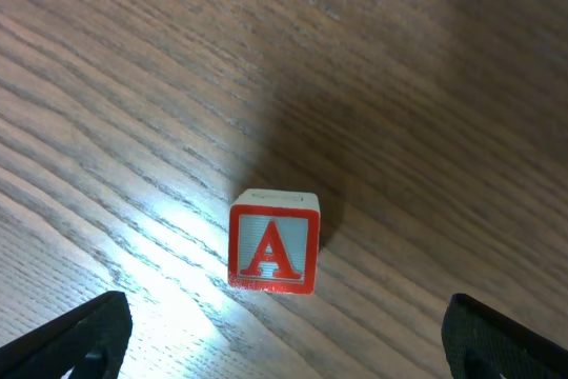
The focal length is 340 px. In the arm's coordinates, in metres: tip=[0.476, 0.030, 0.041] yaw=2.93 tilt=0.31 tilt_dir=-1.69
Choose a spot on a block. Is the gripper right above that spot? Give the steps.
Block: at (275, 216)
Where the gripper would land: (282, 282)
Error right in the image ≈ -0.002 m
Error up in the image ≈ 0.022 m
Image right, in the arm's axes = (cos(yaw), sin(yaw)) = (cos(2.93), sin(2.93)) = (-0.978, 0.210)
Image up, in the arm's axes = (-sin(yaw), cos(yaw)) = (-0.210, -0.978)
Move = error right * image right + error up * image up = -0.002 * (-0.978, 0.210) + 0.022 * (-0.210, -0.978) = (-0.003, -0.022) m
New position = tip + move = (0.476, 0.030) + (-0.003, -0.022) = (0.473, 0.008) m
Distance to move = sqrt((-0.003)^2 + (-0.022)^2) = 0.022 m
Lined up (within 0.02 m)? 0.022 >= 0.02, so no
